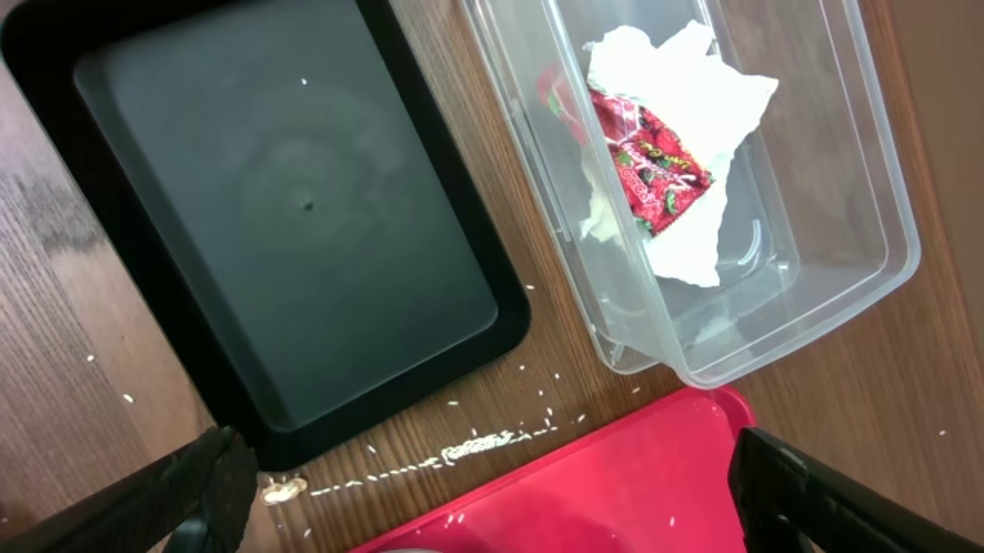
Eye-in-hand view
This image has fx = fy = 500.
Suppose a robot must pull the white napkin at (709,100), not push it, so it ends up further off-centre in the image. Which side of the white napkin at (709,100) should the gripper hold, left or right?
Right.
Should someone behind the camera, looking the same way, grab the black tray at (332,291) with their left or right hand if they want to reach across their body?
Right.
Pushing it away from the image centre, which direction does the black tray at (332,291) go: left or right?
Left.
